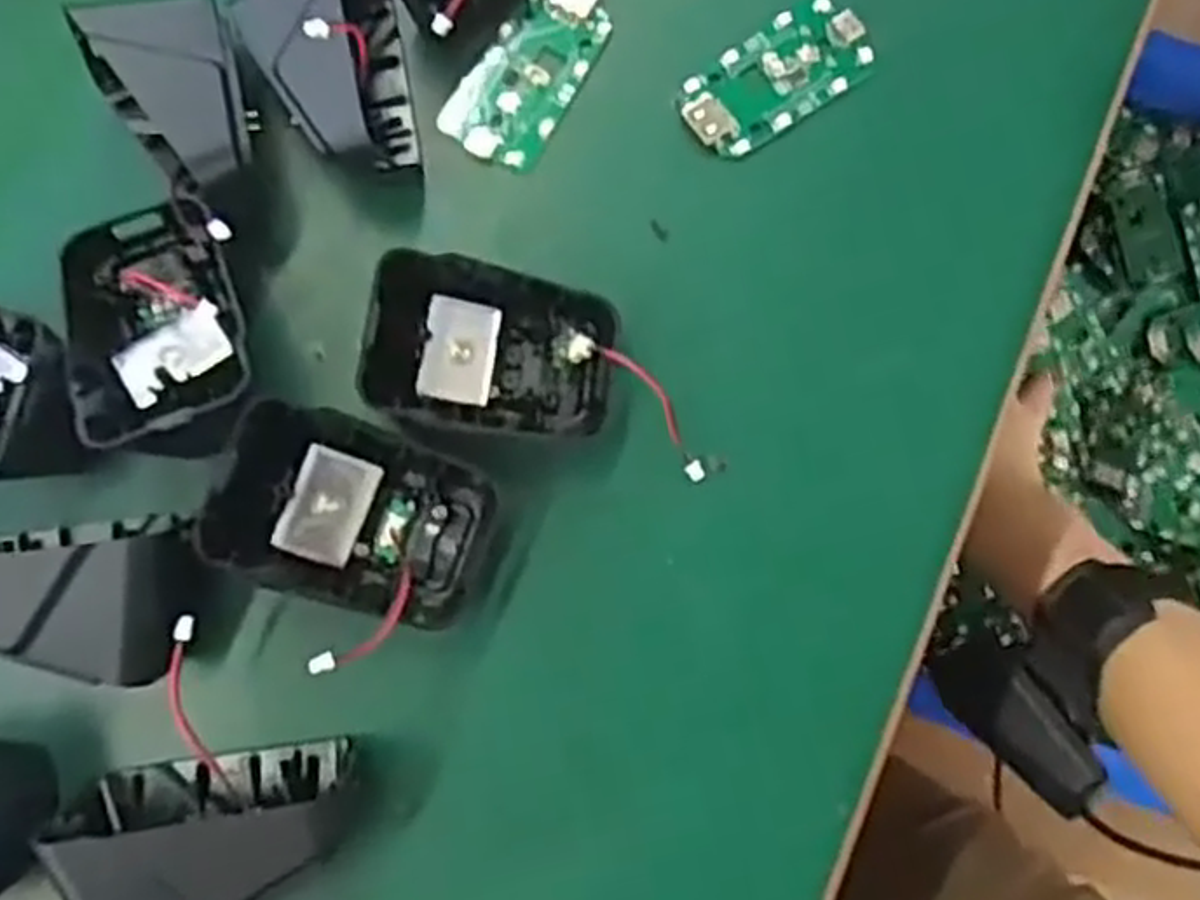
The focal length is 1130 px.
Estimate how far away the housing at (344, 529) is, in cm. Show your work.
Opposite edges: (227, 470), (484, 574)
Real size ~ 7.2 cm
Size in the image = sqrt((484 - 227)**2 + (574 - 470)**2) = 277 px
Depth = focal length * real size / size in the image = 1130 * 7.2 / 277 = 29.4 cm
